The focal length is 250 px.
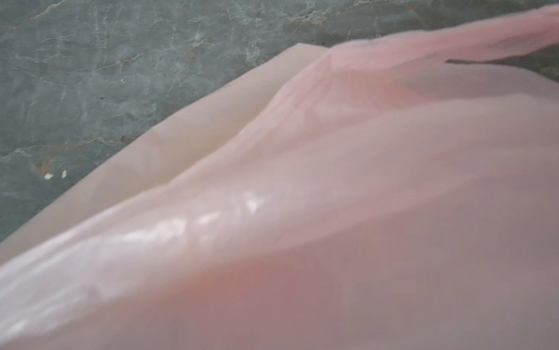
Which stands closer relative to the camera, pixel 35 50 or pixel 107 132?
pixel 107 132

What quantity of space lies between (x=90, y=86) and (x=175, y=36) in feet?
0.25

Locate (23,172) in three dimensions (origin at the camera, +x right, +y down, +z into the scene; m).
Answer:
(-0.201, -0.002, 0.187)

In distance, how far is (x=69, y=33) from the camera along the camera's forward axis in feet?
0.66

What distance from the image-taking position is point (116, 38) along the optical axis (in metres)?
0.19

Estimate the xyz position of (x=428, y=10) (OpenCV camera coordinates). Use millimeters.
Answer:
(93, -97, 160)

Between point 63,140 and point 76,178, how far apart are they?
3.3 cm

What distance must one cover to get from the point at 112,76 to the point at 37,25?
0.10 m

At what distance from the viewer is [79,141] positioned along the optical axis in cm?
18.3

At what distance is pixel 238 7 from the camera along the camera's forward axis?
181 millimetres

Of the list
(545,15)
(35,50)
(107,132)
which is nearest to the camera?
(545,15)

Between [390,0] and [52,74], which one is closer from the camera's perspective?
[390,0]

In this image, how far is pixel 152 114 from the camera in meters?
0.18

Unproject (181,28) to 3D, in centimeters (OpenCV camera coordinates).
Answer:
(-7.5, -10.4, 18.5)

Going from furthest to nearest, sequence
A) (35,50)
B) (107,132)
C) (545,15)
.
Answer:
(35,50) → (107,132) → (545,15)

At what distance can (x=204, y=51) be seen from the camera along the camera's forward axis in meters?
0.18

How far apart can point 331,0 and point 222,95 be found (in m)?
0.10

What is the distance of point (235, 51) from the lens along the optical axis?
175 mm

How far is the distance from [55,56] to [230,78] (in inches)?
6.23

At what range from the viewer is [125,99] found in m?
0.18

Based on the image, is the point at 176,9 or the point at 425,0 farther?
the point at 176,9

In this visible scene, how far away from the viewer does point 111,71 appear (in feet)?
0.62

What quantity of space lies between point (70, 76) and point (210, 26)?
122 mm
